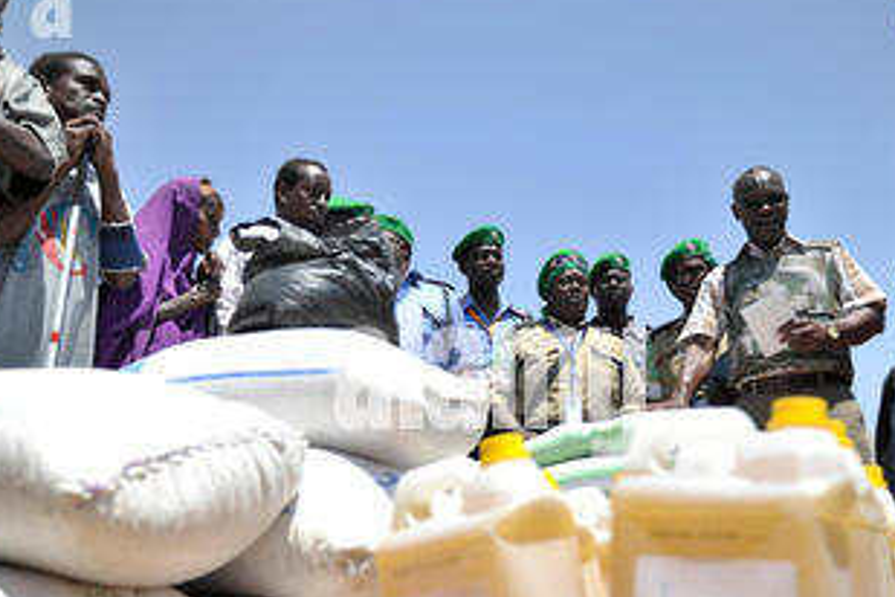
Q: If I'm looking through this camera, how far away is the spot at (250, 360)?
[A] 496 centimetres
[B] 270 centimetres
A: B
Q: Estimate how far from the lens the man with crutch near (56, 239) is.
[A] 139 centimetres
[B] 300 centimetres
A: B
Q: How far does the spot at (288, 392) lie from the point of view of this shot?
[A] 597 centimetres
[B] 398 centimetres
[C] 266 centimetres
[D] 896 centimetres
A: C
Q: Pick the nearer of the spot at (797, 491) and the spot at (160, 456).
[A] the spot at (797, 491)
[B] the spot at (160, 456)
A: A
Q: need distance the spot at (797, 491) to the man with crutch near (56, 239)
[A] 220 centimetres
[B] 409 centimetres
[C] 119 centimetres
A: A
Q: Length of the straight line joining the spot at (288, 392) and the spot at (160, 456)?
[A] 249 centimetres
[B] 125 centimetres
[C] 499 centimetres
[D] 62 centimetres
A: D
